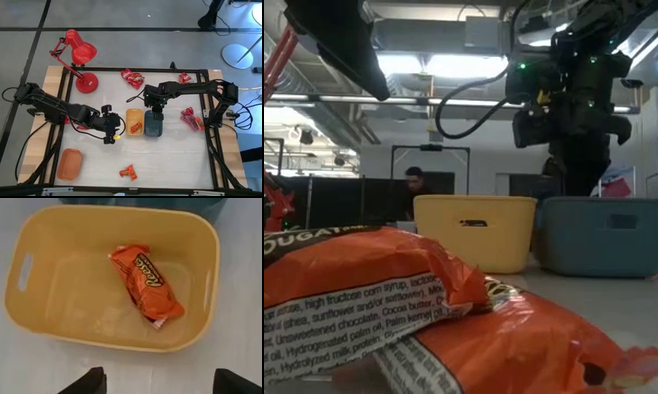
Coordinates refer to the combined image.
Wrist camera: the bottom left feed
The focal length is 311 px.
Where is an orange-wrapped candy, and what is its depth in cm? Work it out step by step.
Location: (146, 279)
Edge pixels: (123, 246), (167, 320)
Span in the image = sqrt((167 - 123)**2 + (320 - 246)**2) = 86 px
Actual span ~ 7.3 cm
Depth = focal length * actual span / span in the image = 311 * 7.3 / 86 = 26.4 cm
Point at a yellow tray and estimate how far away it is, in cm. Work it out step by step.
Location: (43, 298)
Edge pixels: (105, 345), (120, 207)
Span in the image = sqrt((120 - 105)**2 + (345 - 207)**2) = 139 px
Actual span ~ 11.2 cm
Depth = focal length * actual span / span in the image = 311 * 11.2 / 139 = 25.1 cm
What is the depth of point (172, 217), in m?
0.231
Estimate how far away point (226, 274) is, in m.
0.274
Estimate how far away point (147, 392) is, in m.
0.257
